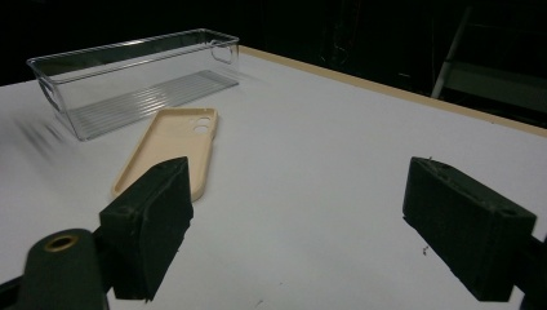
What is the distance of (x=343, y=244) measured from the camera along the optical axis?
0.709 feet

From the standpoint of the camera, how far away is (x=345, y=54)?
74.53 inches

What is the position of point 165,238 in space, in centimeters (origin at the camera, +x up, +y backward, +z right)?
(-2.3, -7.5, -2.9)

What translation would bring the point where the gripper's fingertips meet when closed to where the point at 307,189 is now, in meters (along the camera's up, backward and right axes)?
(-0.026, -0.154, 0.024)

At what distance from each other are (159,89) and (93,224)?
0.672ft

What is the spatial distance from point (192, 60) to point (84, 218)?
251 millimetres

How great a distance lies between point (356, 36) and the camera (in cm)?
183.6

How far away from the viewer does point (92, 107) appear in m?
0.322

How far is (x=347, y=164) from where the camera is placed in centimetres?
29.8

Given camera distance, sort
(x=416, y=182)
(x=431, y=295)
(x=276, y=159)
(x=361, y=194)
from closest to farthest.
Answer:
(x=416, y=182) < (x=431, y=295) < (x=361, y=194) < (x=276, y=159)

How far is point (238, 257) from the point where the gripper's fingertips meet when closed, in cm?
12.1

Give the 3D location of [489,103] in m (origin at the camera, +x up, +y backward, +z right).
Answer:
(0.291, -1.602, 1.247)

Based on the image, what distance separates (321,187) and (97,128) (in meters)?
0.275

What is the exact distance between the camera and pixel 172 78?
380 millimetres

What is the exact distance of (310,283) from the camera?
0.191 metres

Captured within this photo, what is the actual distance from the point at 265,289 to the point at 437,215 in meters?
0.137

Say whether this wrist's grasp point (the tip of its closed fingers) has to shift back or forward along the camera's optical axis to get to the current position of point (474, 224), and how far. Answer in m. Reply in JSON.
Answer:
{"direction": "back", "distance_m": 0.043}

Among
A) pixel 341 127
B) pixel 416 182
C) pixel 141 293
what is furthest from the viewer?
pixel 341 127

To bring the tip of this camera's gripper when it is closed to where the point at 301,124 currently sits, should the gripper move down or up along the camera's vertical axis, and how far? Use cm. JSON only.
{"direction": "up", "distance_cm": 4.5}

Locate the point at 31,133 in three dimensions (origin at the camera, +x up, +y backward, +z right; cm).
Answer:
(2.5, -33.5, -29.1)

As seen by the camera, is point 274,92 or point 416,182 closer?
point 416,182

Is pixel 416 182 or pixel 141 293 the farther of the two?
pixel 416 182

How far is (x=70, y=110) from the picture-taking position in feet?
1.008

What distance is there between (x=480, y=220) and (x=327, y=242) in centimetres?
15.9

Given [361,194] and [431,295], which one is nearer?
[431,295]

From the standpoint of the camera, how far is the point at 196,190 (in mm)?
250

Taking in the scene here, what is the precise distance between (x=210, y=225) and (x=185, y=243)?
24 mm
